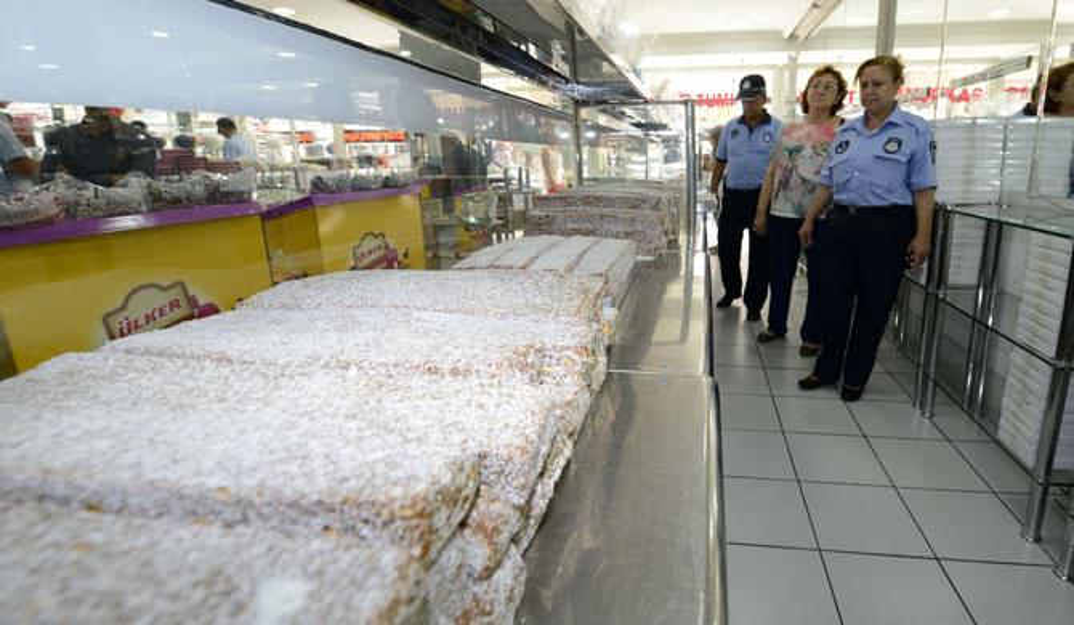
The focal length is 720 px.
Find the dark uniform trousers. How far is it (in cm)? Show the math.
Location: (864, 276)
Endpoints: (843, 383), (877, 213)
Size in pixels = sqrt((877 - 843)^2 + (383 - 213)^2) = 173 px
Actual size ≈ 79.6 cm
Distance from the camera = focal length * actual size / size in pixels = 720 * 79.6 / 173 = 331.3 cm
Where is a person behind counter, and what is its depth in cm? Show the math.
Location: (869, 223)
Endpoints: (843, 399), (898, 60)
Size in pixels = sqrt((898 - 843)^2 + (399 - 60)^2) = 343 px
Actual size ≈ 150.9 cm
Distance from the camera = focal length * actual size / size in pixels = 720 * 150.9 / 343 = 316.8 cm
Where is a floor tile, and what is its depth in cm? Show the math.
Location: (970, 528)
Endpoints: (900, 491), (1050, 561)
Size in pixels = sqrt((1050 - 900)^2 + (561 - 491)^2) = 166 px
Actual size ≈ 58.2 cm
Distance from the camera = focal length * actual size / size in pixels = 720 * 58.2 / 166 = 252.4 cm
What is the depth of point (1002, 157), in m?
3.399
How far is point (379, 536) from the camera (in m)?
0.767
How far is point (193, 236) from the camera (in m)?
1.311
